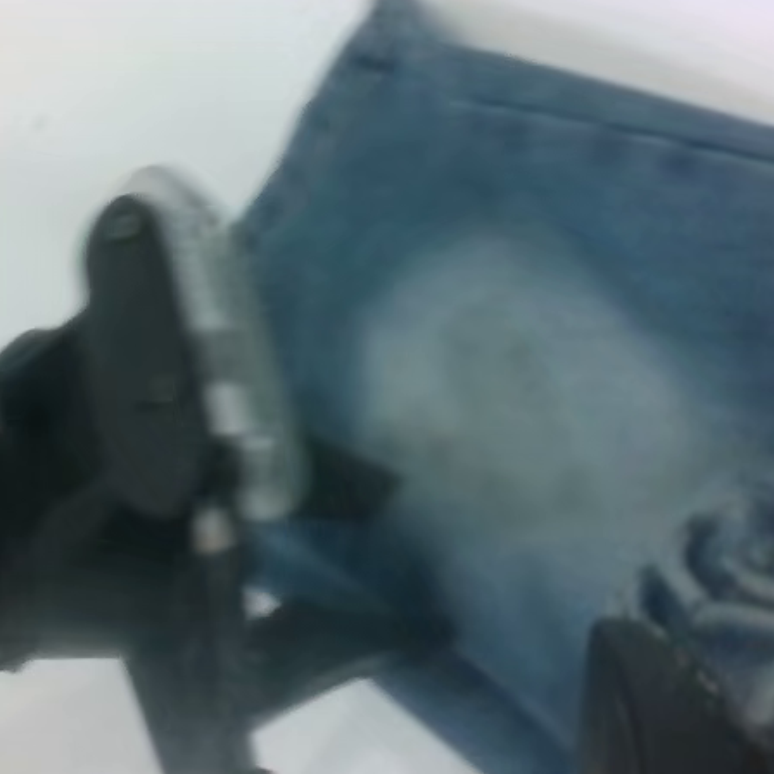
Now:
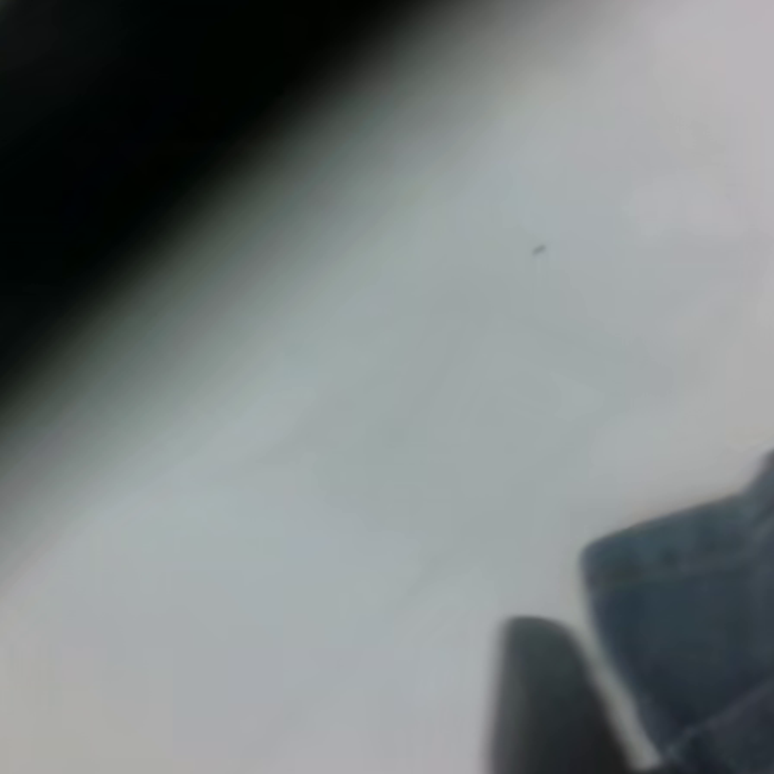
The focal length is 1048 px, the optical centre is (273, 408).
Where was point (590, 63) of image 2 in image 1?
out of view
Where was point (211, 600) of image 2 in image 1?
out of view
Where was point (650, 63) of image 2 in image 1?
out of view
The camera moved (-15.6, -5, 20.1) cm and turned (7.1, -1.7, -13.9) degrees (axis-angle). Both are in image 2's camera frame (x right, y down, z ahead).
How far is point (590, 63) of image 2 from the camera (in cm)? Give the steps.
Match in image 1: out of view, so can't triangulate
Estimated depth: about 39.4 cm
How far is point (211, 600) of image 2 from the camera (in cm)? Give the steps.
Match in image 1: out of view, so can't triangulate
Estimated depth: about 37.5 cm
